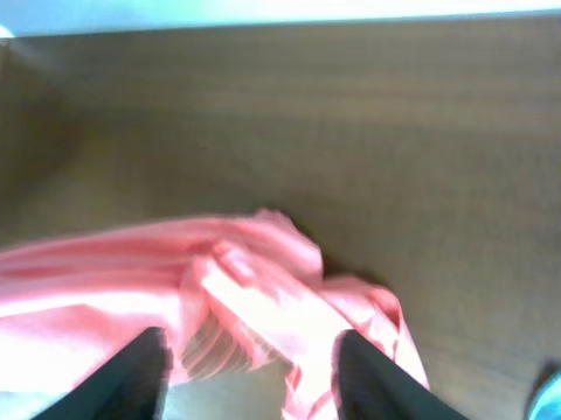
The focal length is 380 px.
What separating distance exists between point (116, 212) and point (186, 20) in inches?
13.52

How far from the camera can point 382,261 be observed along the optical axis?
1.515 feet

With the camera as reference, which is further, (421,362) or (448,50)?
(448,50)

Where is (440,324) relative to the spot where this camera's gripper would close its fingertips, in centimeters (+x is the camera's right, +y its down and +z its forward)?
(18.2, 9.2, 33.5)

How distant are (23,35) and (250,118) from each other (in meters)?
0.629

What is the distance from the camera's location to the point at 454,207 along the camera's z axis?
0.449 metres

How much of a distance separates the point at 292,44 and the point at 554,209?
0.388m

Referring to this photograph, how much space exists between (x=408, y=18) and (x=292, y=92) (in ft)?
0.578

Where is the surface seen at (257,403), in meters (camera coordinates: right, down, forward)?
(-0.029, 0.244, 0.476)

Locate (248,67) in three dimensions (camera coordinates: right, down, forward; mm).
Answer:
(-50, -220, 578)

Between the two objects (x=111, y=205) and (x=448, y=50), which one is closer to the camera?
(x=448, y=50)

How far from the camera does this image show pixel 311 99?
1.748ft

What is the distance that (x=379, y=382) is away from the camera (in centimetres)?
6.7

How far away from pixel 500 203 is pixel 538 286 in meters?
0.092

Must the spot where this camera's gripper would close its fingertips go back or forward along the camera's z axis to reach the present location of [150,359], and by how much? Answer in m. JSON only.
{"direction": "back", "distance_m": 0.017}

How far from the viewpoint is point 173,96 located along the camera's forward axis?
2.021 feet

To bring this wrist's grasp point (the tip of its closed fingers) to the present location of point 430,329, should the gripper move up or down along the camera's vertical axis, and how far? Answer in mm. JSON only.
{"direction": "down", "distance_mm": 97}

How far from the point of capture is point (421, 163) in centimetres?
47.0

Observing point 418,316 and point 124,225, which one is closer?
point 418,316

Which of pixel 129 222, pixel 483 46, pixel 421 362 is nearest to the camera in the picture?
pixel 421 362

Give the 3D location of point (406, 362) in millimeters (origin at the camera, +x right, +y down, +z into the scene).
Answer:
(133, 162, 414)

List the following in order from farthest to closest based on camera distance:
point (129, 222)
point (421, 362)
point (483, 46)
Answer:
point (129, 222)
point (483, 46)
point (421, 362)

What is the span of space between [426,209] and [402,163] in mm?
62

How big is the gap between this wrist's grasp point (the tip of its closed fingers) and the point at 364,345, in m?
0.029

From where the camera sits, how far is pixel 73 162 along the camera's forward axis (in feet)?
2.182

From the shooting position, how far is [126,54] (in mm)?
672

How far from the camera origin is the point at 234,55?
59.1 centimetres
